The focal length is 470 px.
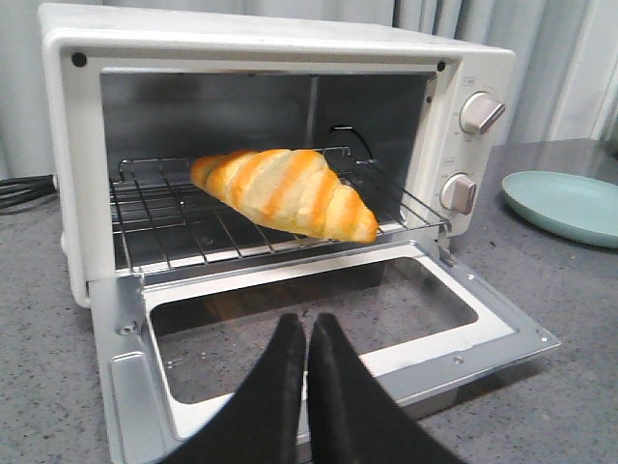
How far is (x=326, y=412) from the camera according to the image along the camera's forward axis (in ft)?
0.242

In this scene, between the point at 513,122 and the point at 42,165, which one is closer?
the point at 42,165

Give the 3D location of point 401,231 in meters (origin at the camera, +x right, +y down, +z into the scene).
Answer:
(0.084, 0.017, 0.438)

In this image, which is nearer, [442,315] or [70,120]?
[70,120]

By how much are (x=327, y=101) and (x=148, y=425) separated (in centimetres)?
39.0

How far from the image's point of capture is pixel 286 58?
31.6 cm

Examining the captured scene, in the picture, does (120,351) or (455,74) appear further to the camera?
(455,74)

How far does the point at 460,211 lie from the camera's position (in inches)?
17.24

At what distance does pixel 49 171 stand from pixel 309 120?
1.096 ft

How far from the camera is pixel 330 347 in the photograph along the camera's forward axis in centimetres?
9.3

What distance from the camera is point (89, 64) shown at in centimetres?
27.1

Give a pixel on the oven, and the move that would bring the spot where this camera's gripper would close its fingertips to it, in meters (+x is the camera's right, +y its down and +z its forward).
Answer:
(270, 58), offset (-0.025, -0.134, 0.196)

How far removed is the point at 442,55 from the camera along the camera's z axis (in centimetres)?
37.2

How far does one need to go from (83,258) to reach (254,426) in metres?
0.289

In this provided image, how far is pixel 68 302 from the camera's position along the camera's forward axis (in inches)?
14.85

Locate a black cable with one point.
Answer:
(24, 191)

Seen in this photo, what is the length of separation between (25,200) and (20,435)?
0.323 metres

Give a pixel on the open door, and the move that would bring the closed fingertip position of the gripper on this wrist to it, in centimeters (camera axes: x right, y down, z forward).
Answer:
(396, 302), offset (7.4, 4.3, 29.0)

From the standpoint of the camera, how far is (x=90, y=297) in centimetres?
31.9

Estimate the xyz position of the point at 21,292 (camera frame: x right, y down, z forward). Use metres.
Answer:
(-0.229, 0.063, 0.383)
